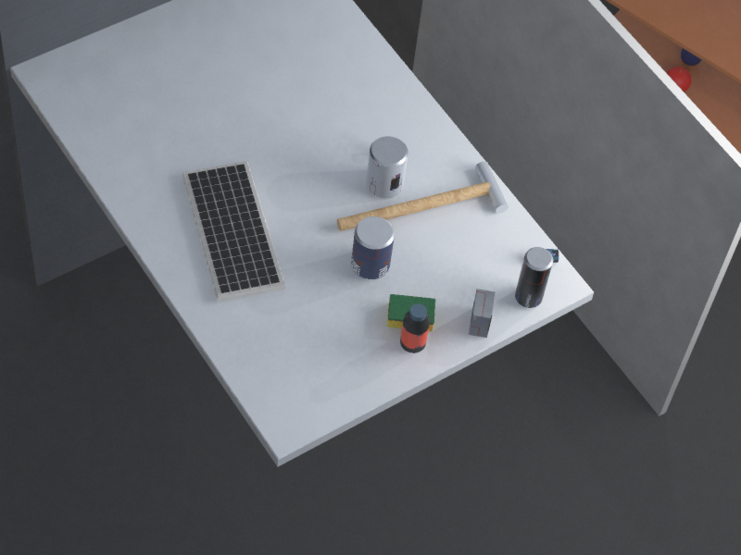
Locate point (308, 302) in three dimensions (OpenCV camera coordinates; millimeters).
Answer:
(-115, 46, 3375)

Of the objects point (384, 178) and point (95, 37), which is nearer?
point (384, 178)

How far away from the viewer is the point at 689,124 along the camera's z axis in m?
3.58

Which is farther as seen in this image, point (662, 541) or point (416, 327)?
point (662, 541)

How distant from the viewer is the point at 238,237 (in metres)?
3.42

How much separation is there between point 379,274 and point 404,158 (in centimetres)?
22.9

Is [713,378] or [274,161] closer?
[274,161]

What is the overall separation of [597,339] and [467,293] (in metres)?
0.98

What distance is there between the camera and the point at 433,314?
3.34 m

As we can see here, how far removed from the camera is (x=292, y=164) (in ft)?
11.65

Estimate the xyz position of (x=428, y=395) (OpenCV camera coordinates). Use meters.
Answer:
(0.134, 0.274, 4.201)

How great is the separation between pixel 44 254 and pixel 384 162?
1.11m

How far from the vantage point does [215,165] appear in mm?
3536

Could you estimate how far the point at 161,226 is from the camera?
3446mm

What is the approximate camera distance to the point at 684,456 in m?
4.16

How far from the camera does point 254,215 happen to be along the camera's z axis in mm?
3454

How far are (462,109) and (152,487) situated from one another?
1.19 metres
